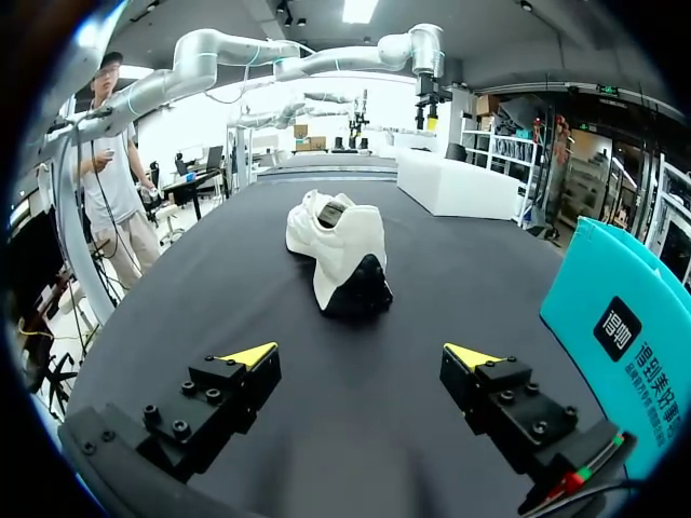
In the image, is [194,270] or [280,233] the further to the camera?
[280,233]

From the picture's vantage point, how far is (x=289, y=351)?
0.21m

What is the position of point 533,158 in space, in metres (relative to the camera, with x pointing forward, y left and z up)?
(2.257, -2.445, 1.528)

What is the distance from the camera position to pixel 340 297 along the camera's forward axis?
0.25 meters

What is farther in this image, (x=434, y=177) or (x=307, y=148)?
(x=307, y=148)

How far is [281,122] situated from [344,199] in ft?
5.62

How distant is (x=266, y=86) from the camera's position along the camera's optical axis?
62.65 inches

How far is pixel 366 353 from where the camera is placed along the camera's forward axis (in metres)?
0.21

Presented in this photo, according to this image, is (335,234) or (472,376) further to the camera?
(335,234)

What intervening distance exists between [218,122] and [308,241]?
5260 mm

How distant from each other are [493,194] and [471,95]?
5.22 m

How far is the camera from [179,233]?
2212 mm

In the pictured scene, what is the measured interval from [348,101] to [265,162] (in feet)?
9.97

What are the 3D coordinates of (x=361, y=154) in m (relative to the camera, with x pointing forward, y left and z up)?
(2.416, 0.006, 1.287)

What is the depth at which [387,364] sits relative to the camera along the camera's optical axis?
0.20 metres

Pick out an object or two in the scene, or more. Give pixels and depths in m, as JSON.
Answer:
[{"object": "shoe", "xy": [336, 251], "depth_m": 0.234}]

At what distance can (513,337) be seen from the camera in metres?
0.23

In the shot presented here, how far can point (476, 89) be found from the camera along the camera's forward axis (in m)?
3.39
